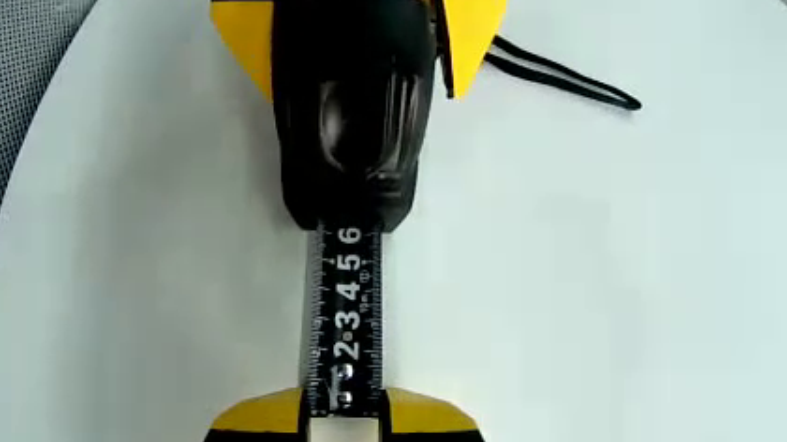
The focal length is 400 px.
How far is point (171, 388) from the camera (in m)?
0.122
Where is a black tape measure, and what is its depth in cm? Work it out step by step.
Location: (343, 384)
Edge pixels: (311, 321), (381, 321)
Span in the image = 381 − 311 = 70 px
Actual span ≈ 2.2 cm
Depth = focal length × actual span ÷ span in the image = 400 × 2.2 ÷ 70 = 12.6 cm
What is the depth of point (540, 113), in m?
0.169
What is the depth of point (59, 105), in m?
0.177
